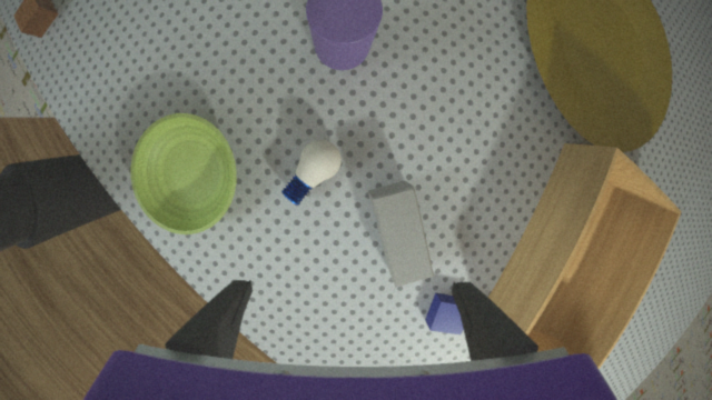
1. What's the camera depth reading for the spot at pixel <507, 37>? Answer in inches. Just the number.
10
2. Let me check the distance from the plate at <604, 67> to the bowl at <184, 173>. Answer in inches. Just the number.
15
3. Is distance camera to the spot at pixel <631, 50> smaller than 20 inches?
yes
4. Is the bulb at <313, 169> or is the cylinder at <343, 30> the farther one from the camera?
bulb
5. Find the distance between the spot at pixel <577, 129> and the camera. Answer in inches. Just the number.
10
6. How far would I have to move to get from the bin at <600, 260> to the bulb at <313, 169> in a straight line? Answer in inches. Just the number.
12
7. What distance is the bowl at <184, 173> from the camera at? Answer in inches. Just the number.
10
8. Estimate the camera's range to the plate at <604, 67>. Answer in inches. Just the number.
10
